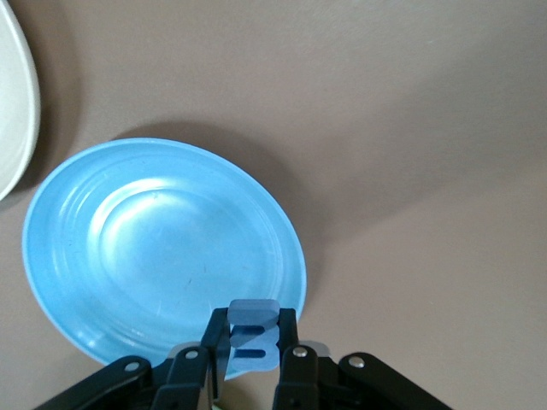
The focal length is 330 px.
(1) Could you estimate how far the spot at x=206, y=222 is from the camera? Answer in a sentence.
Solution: The spot at x=206, y=222 is at a depth of 24.0 cm.
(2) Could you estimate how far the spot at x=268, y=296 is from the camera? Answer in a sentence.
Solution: The spot at x=268, y=296 is at a depth of 25.4 cm.
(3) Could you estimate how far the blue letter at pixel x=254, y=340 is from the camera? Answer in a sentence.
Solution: The blue letter at pixel x=254, y=340 is at a depth of 14.7 cm.
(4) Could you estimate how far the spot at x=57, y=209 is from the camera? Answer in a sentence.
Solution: The spot at x=57, y=209 is at a depth of 22.8 cm.
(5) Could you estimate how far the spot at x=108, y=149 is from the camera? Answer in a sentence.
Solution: The spot at x=108, y=149 is at a depth of 19.9 cm.
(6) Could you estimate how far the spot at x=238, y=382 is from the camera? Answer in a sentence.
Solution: The spot at x=238, y=382 is at a depth of 30.1 cm.
